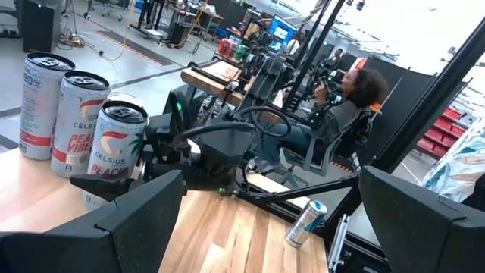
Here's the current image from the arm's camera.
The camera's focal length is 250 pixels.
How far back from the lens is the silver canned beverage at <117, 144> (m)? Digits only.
0.311
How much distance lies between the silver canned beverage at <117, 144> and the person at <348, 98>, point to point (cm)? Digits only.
173.9
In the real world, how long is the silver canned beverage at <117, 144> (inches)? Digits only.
3.9
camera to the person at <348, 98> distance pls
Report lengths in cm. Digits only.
176.1
